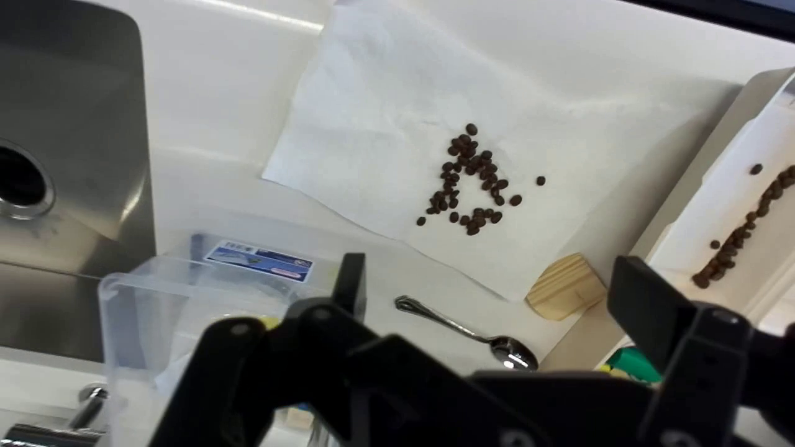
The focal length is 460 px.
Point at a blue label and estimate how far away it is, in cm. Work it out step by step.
Pixel: (259, 259)
Opposite edges: (211, 249), (309, 271)
Apparent size = √((309 − 211)² + (271 − 249)²) = 100 px
Real size ≈ 9.1 cm
Depth = focal length × real size / apparent size = 460 × 9.1 / 100 = 41.9 cm
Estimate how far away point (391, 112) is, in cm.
37.1
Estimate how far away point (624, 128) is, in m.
0.373
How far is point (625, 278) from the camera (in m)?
0.149
